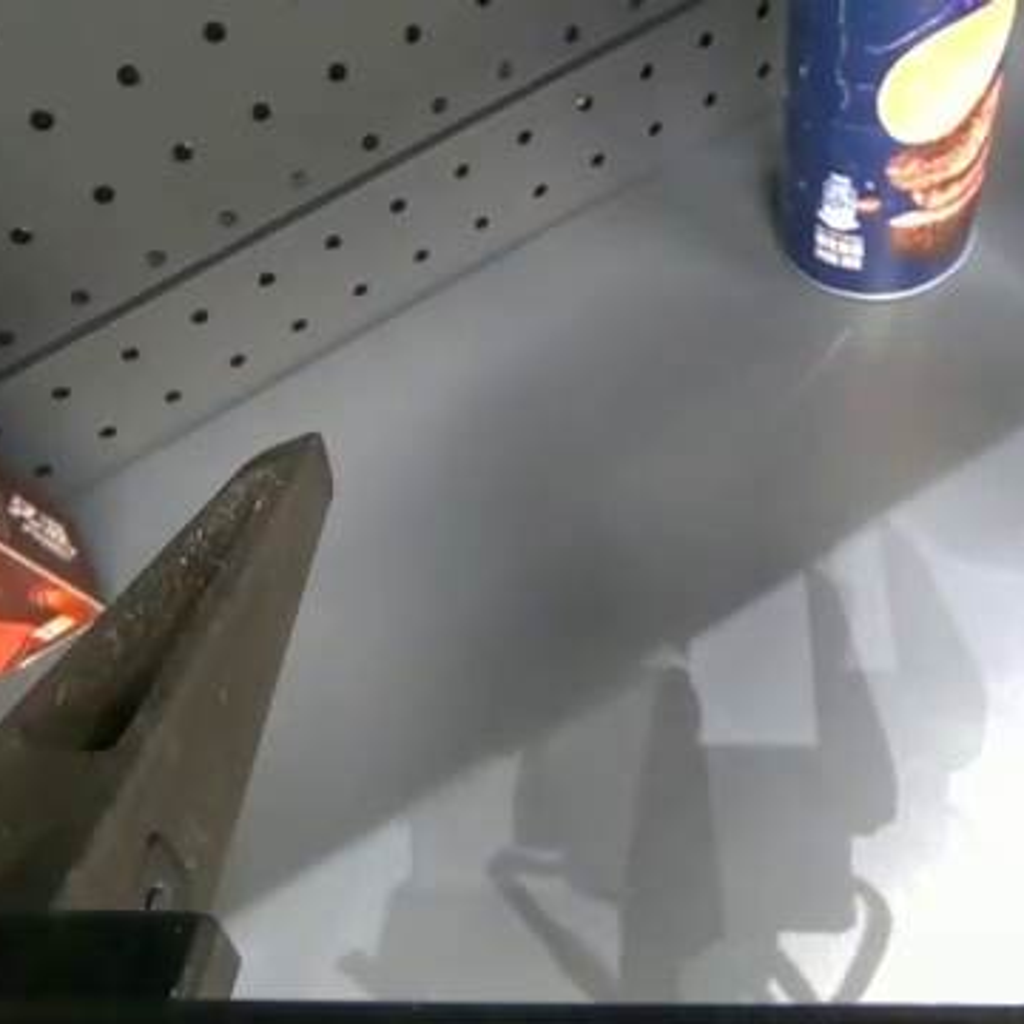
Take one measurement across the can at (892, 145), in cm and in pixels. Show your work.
True size ≈ 5.7 cm
Opposite edges: (786, 139), (988, 152)
Apparent size = √((988 - 786)² + (152 - 139)²) = 202 px
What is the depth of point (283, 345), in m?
0.32
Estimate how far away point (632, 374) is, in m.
0.31
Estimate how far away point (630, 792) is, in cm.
24.9
